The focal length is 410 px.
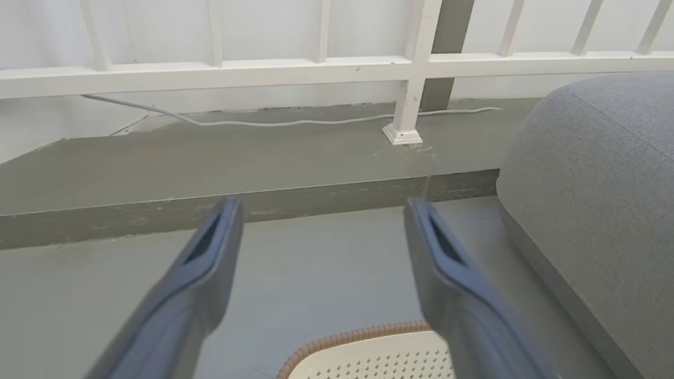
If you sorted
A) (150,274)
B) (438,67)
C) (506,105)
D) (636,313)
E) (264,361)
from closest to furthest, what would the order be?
(636,313), (264,361), (150,274), (438,67), (506,105)

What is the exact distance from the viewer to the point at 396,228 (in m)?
0.78

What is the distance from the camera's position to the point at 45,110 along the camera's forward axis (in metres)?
0.76

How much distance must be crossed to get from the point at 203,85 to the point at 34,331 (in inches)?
18.40

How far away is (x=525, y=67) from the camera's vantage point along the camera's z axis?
0.87 m

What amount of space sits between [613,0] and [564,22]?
0.11m

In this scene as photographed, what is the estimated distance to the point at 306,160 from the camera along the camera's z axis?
2.670 ft

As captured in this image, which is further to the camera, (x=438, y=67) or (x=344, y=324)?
(x=438, y=67)

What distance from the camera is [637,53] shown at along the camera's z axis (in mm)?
954

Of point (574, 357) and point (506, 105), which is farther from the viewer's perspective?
point (506, 105)

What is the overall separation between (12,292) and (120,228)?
18.6 centimetres

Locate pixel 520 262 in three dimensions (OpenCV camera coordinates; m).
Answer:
(0.325, 0.129, 0.743)

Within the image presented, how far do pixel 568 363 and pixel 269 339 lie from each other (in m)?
0.43

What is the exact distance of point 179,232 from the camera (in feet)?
2.37

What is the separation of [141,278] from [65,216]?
0.17 metres

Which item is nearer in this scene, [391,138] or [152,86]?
[152,86]

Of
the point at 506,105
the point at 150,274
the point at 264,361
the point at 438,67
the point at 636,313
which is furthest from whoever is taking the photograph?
the point at 506,105

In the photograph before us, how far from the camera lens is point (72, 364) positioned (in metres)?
0.52

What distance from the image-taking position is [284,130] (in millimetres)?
902

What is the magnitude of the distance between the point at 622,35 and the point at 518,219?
0.77m

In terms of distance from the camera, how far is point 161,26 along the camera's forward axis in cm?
85.3

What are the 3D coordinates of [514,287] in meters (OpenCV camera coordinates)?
(0.297, 0.164, 0.701)

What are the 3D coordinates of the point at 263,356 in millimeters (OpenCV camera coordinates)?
(-104, 235, 561)
